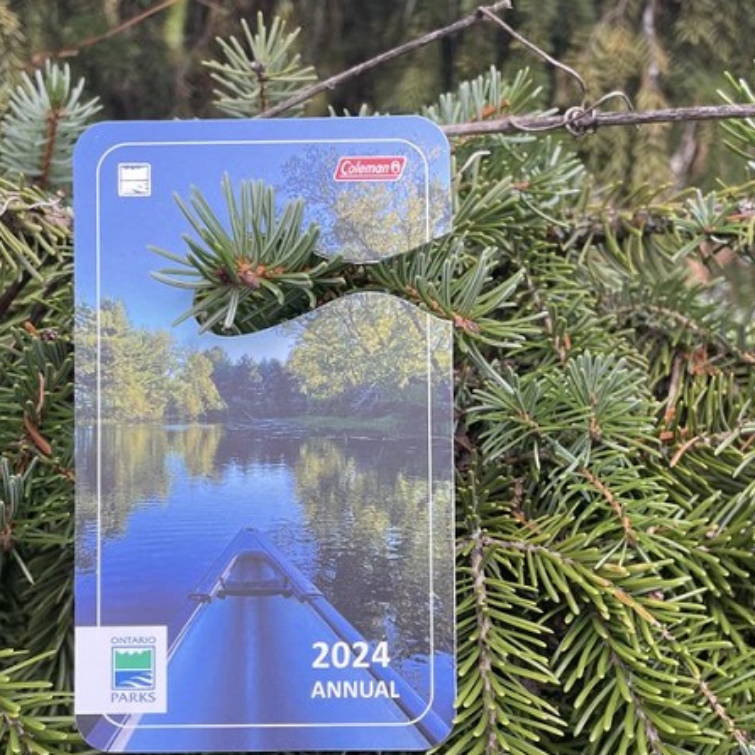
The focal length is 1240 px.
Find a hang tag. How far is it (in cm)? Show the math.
Location: (258, 452)
Opposite edges: (247, 122), (268, 747)
Size in the image = √((268 - 247)² + (747 - 122)²) = 625 px
Real size ≈ 12.7 cm
Depth = focal length · real size / size in the image = 1240 · 12.7 / 625 = 25.2 cm
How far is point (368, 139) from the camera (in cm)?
26.1
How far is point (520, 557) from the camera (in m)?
0.26
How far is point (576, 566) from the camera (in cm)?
25.1
